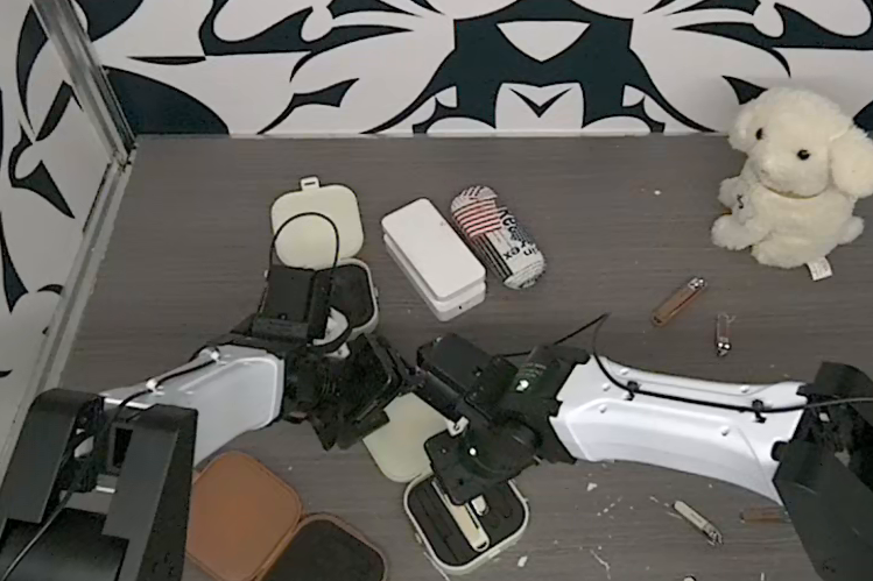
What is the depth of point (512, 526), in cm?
88.0
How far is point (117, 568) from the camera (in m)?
0.469
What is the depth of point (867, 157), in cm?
94.5
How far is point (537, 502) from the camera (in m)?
0.912
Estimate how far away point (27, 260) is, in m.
1.027
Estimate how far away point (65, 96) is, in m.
1.157
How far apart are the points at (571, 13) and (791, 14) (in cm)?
28.2
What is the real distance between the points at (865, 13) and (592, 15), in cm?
34.8
